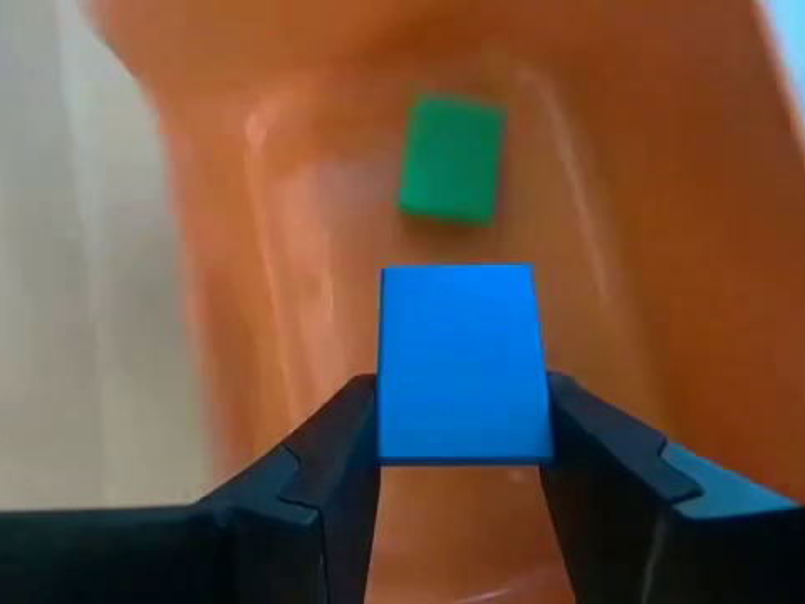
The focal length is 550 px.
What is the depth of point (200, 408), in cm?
17.4
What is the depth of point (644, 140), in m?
0.156
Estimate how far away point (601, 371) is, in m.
0.176
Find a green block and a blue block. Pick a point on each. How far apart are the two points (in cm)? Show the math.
Green block: pixel (455, 126), depth ≈ 16.5 cm
Blue block: pixel (462, 366), depth ≈ 9.8 cm
Difference across the image ≈ 6.5 cm
Depth difference = 16.5 - 9.8 = 6.7 cm
Straight-line distance = sqrt(difference across the image^2 + depth difference^2) = sqrt(6.5^2 + 6.7^2) = 9.3 cm
